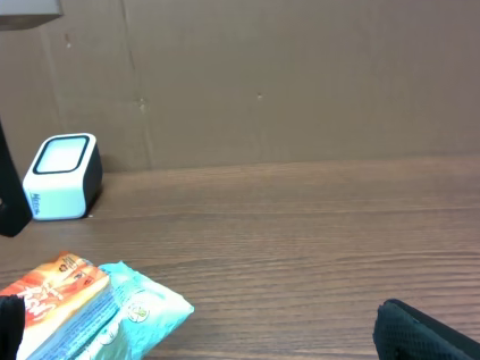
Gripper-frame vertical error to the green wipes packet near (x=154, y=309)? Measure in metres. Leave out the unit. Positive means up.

-0.08

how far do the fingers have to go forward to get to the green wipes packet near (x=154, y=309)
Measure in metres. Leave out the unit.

0.08

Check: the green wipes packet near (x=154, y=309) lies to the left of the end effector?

Yes.

